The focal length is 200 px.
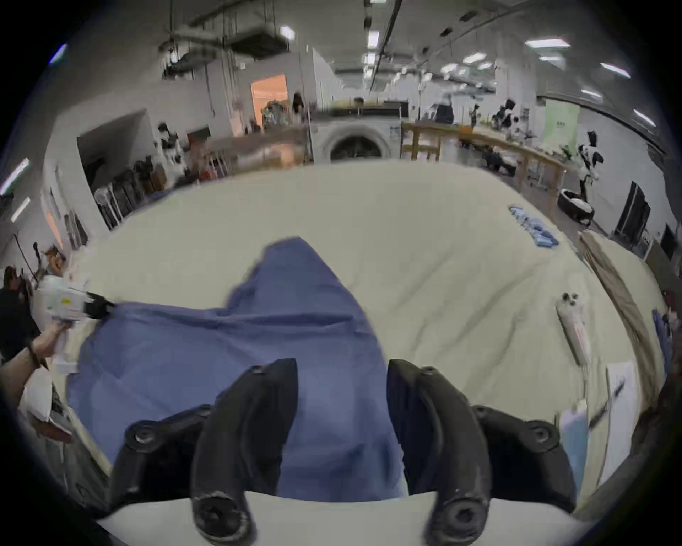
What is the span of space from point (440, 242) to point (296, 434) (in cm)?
37.0

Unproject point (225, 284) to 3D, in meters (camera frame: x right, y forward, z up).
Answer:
(-0.196, 0.309, -0.020)

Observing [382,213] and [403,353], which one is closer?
[403,353]

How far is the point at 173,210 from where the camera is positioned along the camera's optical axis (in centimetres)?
65.0

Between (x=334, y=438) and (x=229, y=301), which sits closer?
(x=334, y=438)

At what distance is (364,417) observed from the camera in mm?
159

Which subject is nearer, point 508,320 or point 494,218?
point 508,320

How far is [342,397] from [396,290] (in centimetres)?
15.9

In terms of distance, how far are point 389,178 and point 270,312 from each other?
57.8 cm

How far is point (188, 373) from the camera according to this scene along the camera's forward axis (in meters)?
0.195

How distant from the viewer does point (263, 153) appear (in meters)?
1.708

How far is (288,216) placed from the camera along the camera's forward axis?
46.4 centimetres

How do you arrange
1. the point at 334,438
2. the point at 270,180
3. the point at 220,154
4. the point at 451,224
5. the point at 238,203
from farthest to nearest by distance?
the point at 220,154
the point at 270,180
the point at 238,203
the point at 451,224
the point at 334,438

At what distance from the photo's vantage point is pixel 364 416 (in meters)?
0.160

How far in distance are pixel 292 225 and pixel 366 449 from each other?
1.362 ft

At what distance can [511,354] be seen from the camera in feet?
0.599

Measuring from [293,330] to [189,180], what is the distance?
160.06 inches

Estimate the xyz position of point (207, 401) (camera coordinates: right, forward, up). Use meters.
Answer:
(-0.157, 0.171, -0.151)

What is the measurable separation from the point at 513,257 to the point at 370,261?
0.975ft

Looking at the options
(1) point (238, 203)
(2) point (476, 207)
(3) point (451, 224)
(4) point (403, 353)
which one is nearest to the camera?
(4) point (403, 353)

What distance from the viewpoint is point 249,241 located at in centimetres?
40.0

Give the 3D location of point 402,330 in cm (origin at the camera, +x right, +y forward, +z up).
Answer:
(7.5, 23.1, -6.9)

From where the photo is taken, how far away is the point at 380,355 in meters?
0.204
